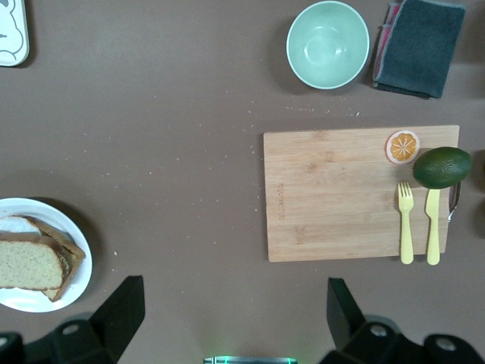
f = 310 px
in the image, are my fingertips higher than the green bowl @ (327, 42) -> no
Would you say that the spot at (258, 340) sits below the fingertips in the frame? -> yes
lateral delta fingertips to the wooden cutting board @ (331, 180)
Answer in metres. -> 0.138 m right
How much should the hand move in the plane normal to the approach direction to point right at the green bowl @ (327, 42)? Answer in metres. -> 0.120 m right; 0.222 m up
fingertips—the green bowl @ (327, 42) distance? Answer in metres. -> 0.425 m
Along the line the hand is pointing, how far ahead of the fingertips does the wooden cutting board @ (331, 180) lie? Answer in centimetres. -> 37.1 cm
